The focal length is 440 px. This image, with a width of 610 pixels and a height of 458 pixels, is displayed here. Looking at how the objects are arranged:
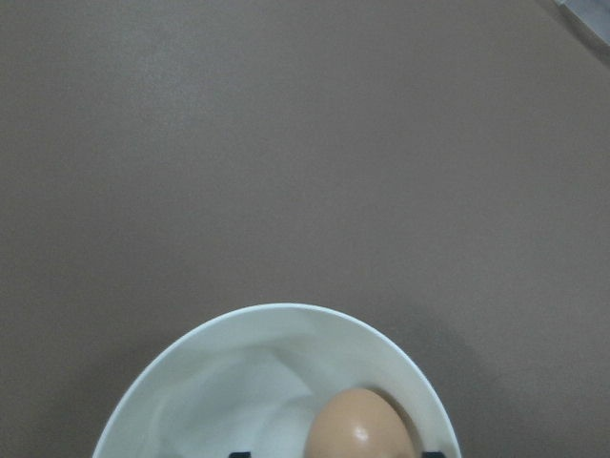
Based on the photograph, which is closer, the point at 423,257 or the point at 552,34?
the point at 423,257

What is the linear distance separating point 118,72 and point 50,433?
16.2cm

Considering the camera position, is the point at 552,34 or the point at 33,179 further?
the point at 552,34

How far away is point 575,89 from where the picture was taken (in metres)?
0.298

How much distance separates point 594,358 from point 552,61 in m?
0.196

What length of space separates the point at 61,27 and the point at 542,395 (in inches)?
11.74

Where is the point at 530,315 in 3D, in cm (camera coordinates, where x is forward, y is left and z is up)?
(23.2, -11.8, -4.4)

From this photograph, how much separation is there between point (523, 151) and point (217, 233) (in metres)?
0.190

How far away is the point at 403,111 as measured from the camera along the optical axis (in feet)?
0.832

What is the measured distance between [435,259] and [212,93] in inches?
5.59

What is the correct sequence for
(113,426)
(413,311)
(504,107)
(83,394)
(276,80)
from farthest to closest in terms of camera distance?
(504,107) > (276,80) > (413,311) > (83,394) > (113,426)

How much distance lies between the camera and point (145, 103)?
0.704 feet

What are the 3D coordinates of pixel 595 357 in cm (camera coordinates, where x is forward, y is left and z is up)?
(23.4, -15.4, -6.7)

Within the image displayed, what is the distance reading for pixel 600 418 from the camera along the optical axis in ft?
0.733

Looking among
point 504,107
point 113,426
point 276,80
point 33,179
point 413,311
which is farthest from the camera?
point 504,107

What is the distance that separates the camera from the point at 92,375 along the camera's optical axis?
0.172 metres

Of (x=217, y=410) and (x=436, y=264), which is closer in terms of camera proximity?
(x=217, y=410)

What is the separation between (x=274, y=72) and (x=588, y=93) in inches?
8.61

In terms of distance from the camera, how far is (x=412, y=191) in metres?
0.238

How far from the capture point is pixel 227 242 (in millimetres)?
203

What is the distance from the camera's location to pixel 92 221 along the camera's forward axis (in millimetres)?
191

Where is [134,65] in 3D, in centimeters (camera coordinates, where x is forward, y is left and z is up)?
(22.0, 8.5, 8.2)

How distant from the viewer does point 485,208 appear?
9.71 inches
